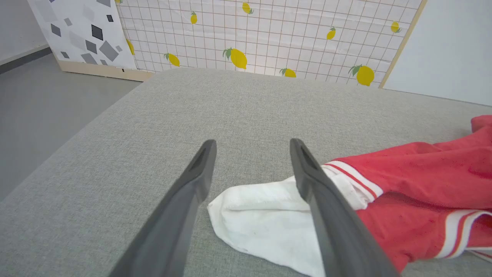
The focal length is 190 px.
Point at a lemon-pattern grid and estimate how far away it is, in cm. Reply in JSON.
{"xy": [328, 40], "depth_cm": 77.3}
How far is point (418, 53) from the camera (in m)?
0.896
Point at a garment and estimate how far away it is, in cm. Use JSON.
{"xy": [416, 186], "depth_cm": 15.8}
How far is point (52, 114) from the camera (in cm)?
82.9
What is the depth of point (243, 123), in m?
0.260
